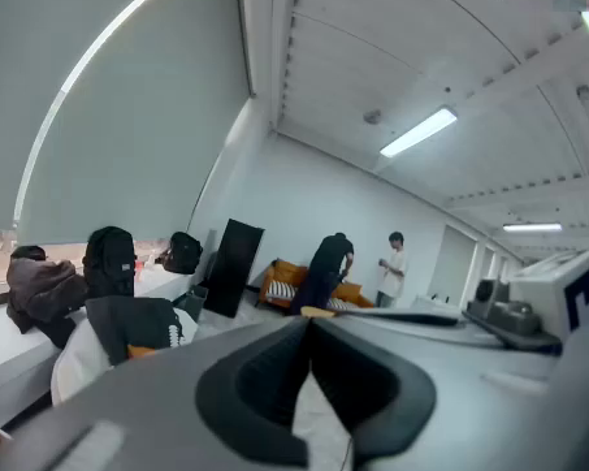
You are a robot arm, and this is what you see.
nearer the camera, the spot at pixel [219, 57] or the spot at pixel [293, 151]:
The spot at pixel [219, 57]
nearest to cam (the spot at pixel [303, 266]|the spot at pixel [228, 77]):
The spot at pixel [228, 77]
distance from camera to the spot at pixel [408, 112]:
6 ft
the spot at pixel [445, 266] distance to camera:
12 ft
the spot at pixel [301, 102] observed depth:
8 ft
